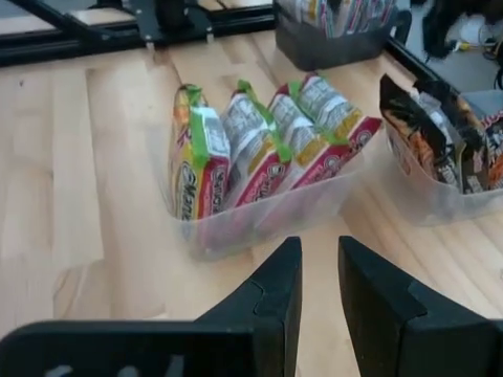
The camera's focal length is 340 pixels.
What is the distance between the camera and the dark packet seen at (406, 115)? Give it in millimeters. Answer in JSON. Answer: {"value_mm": 345}
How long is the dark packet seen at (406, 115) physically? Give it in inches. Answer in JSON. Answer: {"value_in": 5.1}
